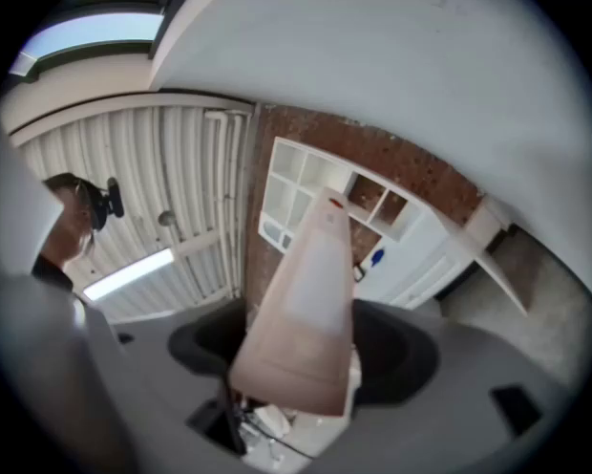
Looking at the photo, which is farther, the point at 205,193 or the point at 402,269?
the point at 205,193

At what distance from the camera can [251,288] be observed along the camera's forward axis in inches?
127.62

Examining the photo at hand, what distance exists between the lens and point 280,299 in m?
0.079

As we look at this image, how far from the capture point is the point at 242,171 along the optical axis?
1.617m

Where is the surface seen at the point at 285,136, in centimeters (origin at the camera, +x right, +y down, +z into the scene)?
(-11.0, -100.4, 124.9)

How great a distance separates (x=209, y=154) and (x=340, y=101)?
160.6 cm

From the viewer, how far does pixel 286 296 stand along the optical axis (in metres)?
0.081

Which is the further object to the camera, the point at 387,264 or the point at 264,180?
the point at 264,180

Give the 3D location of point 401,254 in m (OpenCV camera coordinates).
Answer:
(0.786, 0.137, 0.934)

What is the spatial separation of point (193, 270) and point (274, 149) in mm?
2627

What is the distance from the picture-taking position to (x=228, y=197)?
1.754 meters

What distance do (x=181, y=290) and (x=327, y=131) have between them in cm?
352.3

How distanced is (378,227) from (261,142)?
1.517 m

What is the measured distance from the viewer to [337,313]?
0.081 meters

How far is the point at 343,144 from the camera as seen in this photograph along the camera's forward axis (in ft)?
3.259

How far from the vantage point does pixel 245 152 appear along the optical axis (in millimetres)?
1490

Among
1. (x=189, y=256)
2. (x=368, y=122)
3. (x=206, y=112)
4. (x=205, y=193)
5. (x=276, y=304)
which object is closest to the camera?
(x=276, y=304)

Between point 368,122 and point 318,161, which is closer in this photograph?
point 368,122

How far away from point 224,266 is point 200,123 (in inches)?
87.32

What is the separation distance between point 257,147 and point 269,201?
74.9 cm

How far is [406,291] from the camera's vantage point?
55.0 centimetres

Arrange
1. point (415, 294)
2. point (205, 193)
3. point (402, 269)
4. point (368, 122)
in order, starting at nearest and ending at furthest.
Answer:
point (415, 294), point (368, 122), point (402, 269), point (205, 193)

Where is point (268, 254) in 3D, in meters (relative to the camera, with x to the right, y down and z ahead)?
(-0.424, 0.277, 2.216)
